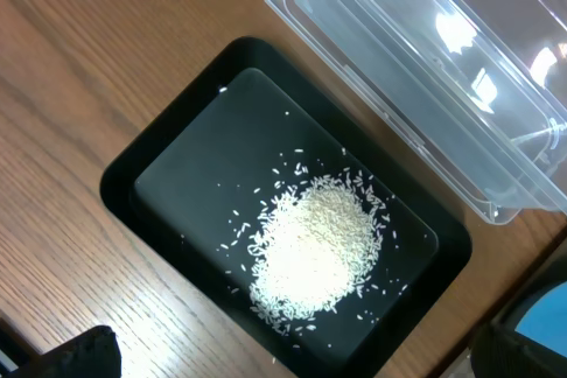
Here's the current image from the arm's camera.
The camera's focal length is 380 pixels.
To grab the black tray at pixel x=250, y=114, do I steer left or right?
left
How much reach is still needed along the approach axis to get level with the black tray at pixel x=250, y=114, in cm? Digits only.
28.1
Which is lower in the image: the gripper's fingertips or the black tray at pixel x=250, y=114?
the gripper's fingertips
